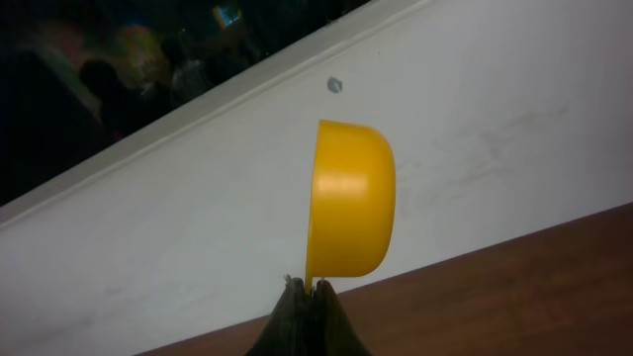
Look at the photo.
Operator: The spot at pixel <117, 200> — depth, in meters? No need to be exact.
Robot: around 0.50 meters
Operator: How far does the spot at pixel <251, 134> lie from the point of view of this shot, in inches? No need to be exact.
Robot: around 17 inches
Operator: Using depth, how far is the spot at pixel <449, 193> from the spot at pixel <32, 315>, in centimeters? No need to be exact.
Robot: around 82 centimeters
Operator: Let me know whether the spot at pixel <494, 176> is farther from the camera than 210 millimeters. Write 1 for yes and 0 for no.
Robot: 1
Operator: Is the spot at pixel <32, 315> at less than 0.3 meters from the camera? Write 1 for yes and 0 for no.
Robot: 0
